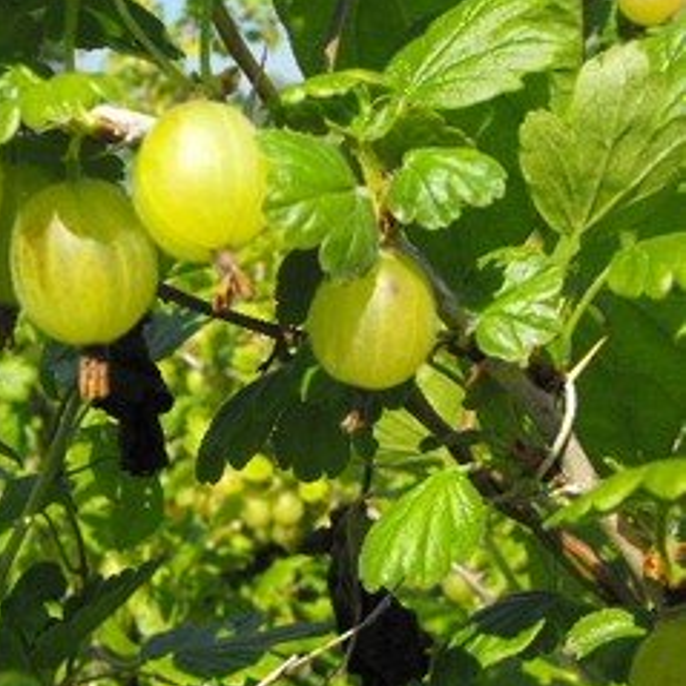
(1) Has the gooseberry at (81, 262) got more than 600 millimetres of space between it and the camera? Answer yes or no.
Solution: No
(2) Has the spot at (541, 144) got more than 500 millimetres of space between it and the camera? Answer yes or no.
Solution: No
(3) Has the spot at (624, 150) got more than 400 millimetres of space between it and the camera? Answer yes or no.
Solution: No
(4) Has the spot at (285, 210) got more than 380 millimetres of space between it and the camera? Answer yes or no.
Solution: No
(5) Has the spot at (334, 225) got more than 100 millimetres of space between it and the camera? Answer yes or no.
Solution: Yes
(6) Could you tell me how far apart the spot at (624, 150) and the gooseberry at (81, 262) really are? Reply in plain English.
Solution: A straight line from the spot at (624, 150) to the gooseberry at (81, 262) would be 2.6 inches long.
